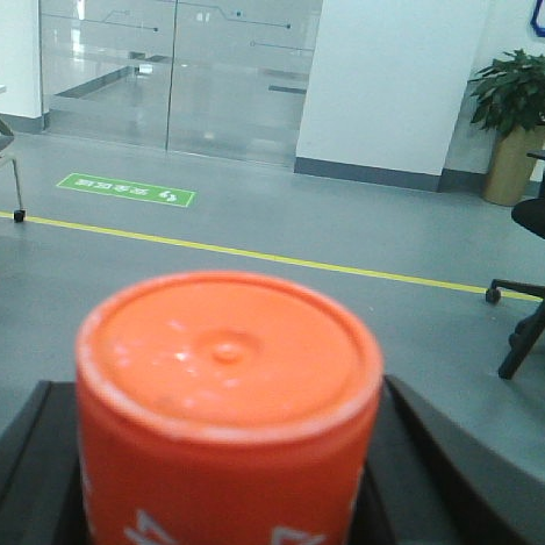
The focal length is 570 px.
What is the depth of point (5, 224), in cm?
274.2
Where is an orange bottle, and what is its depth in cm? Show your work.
Location: (228, 384)
Endpoints: (79, 414), (374, 414)
Apparent span = 374 − 79 = 295 px
Actual span ≈ 4.0 cm
Depth = focal length × actual span ÷ apparent span = 570 × 4.0 ÷ 295 = 7.7 cm
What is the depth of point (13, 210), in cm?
289.5
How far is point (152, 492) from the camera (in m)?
0.072
